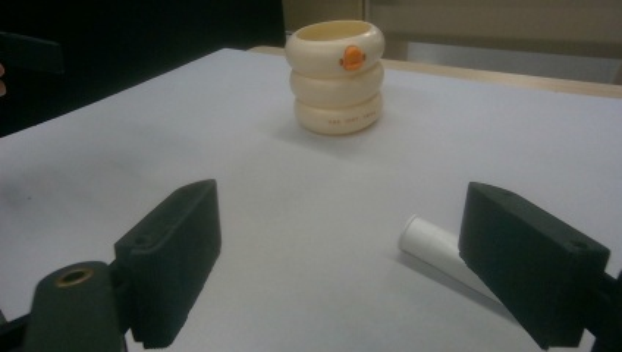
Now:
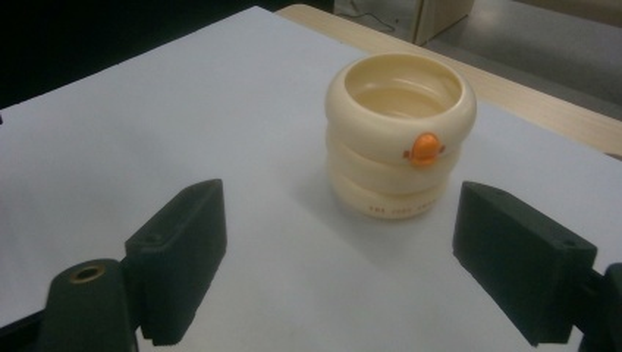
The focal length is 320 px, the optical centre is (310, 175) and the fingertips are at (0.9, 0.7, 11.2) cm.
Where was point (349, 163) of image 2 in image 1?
[308, 90]
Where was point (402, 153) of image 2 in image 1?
[338, 61]
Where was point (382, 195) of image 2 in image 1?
[335, 110]
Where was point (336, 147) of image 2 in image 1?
[298, 83]
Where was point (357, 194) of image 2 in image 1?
[318, 116]
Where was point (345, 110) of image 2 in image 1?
[299, 48]
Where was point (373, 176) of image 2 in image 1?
[325, 94]
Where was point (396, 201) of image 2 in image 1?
[346, 111]
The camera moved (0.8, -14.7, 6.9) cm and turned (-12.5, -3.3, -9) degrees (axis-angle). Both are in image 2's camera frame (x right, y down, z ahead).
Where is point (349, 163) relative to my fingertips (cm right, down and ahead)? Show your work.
In image 1: (308, 90)
Lens distortion: small
Corrected for the turn = (308, 90) rotated by (12.5, 3.3, 9) degrees = (347, 12)
Parallax in y = 12 - 163 = -151 px
Pixels from centre = 12 - 175 = -163 px
Depth = (focal length * move down - pixels from centre * move ahead) / parallax = (320 * (-14.7) - (-163) * 6.9) / (-151) = (-4704 - (-1124.7)) / (-151) = -3579.3 / (-151) = 23.7 cm
Right of the camera = (x - centre x) * depth / focal length = (349 - 310) * 23.7 / 320 = 2.9 cm
Down from the camera = (y - centre y) * depth / focal length = (163 - 175) * 23.7 / 320 = -0.9 cm
Offset = (right, down, depth) - fingertips = (2.9, -0.9, 23.7) - (0.9, 0.7, 11.2) = (2.0, -1.6, 12.5) cm
Between the fingers? no
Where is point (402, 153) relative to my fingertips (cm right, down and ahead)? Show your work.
In image 1: (338, 61)
Lens distortion: small
Corrected for the turn = (338, 61) rotated by (12.5, 3.3, 9) degrees = (386, -19)
Parallax in y = -19 - 153 = -172 px
Pixels from centre = -19 - 175 = -194 px
Depth = (focal length * move down - pixels from centre * move ahead) / parallax = (320 * (-14.7) - (-194) * 6.9) / (-172) = (-4704 - (-1338.6)) / (-172) = -3365.4 / (-172) = 19.6 cm
Right of the camera = (x - centre x) * depth / focal length = (402 - 310) * 19.6 / 320 = 5.6 cm
Down from the camera = (y - centre y) * depth / focal length = (153 - 175) * 19.6 / 320 = -1.3 cm
Offset = (right, down, depth) - fingertips = (5.6, -1.3, 19.6) - (0.9, 0.7, 11.2) = (4.7, -2.0, 8.4) cm
Between the fingers? no
